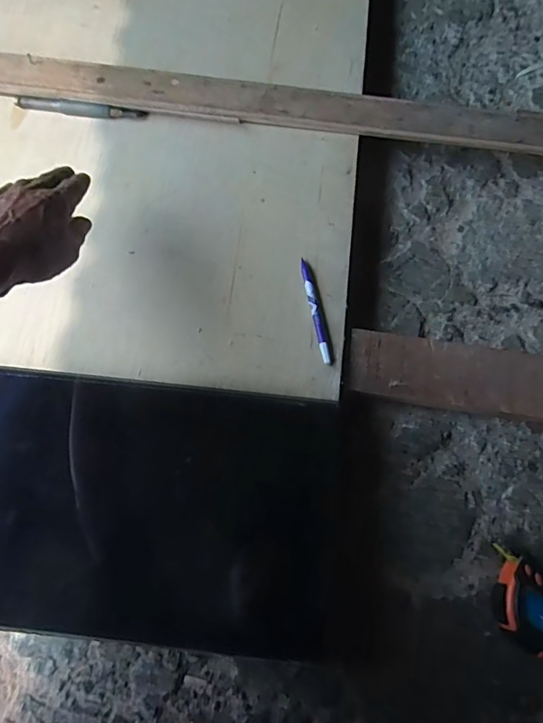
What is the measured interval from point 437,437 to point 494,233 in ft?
0.942

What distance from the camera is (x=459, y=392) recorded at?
1.761ft

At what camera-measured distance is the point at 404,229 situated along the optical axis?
637 mm

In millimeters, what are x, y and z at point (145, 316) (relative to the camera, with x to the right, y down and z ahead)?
(-143, -52, 558)

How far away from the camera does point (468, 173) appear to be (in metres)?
0.669

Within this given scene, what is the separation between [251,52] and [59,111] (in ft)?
0.876

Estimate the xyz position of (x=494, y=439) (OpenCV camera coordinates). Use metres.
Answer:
(0.255, 0.089, 0.562)

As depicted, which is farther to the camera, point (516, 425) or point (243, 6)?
point (243, 6)

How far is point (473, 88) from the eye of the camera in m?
0.712

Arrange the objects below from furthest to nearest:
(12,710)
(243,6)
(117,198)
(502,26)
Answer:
1. (502,26)
2. (243,6)
3. (117,198)
4. (12,710)

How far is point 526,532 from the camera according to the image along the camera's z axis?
20.92 inches

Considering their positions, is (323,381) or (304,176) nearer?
(323,381)

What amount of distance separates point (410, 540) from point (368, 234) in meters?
0.370

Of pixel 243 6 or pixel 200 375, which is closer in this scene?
pixel 200 375

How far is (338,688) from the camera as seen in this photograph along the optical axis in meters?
0.495

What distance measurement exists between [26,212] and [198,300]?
7.90 inches

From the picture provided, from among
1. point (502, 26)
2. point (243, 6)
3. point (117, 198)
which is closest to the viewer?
point (117, 198)

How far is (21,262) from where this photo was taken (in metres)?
0.390

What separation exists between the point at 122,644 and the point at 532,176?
0.762 m

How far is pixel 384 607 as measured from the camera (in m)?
0.513

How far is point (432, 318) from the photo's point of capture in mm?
601

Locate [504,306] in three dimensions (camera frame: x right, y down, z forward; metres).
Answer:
(0.293, -0.069, 0.611)

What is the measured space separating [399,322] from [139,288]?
1.028ft
